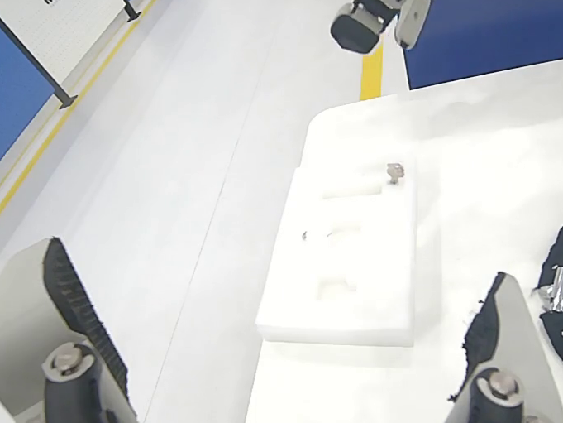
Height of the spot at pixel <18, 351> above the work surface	41.3 centimetres
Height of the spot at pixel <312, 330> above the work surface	2.8 centimetres
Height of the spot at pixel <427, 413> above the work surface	0.0 centimetres
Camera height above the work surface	46.4 centimetres
